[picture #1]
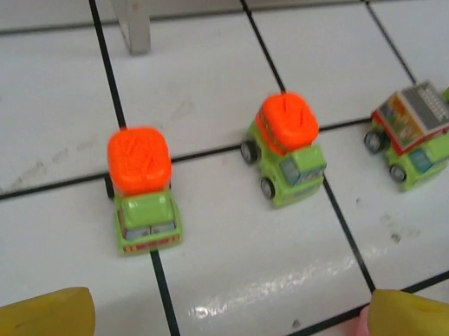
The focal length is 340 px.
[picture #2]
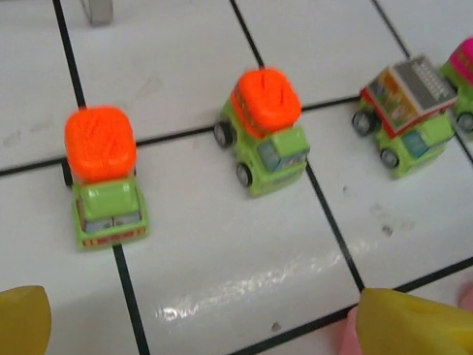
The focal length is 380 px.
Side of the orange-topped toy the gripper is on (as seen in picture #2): right
